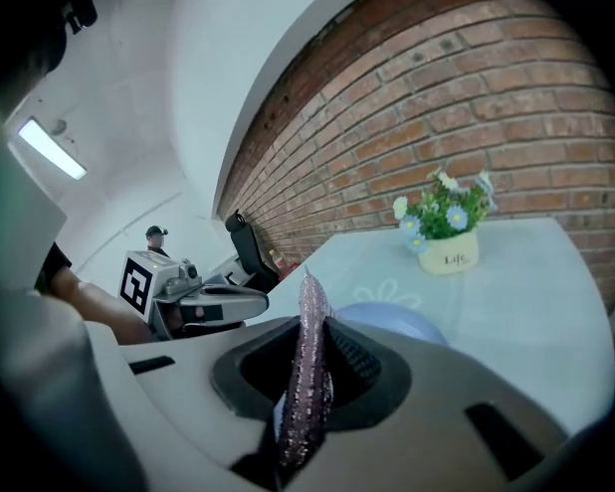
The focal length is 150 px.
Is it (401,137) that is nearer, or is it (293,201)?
(401,137)

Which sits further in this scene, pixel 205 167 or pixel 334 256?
pixel 205 167

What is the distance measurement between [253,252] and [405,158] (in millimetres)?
1265

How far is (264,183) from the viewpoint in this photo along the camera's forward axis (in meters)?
0.90

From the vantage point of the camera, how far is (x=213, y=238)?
2504 millimetres

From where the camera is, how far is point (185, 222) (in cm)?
225.1

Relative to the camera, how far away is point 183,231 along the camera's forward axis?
223.1 centimetres

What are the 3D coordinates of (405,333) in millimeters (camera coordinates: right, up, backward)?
(143, -129, -179)

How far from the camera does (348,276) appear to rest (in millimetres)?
389

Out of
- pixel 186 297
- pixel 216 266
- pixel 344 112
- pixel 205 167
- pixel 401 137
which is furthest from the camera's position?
pixel 216 266

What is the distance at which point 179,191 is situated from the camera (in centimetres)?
216.1

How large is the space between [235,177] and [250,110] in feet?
2.44

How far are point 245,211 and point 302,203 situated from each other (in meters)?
0.85

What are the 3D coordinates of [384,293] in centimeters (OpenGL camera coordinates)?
(15.7, -9.8, -28.0)

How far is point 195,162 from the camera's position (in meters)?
1.27

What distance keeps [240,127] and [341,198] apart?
58.7cm

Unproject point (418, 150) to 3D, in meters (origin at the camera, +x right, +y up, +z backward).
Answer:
(0.291, 0.254, -0.303)

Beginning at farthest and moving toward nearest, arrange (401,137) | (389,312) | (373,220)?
(373,220) > (401,137) > (389,312)

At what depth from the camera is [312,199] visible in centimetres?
69.1

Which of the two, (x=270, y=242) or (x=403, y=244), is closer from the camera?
(x=403, y=244)

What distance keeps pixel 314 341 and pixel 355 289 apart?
0.27 meters

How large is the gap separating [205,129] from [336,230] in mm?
1055

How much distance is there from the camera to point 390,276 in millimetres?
308
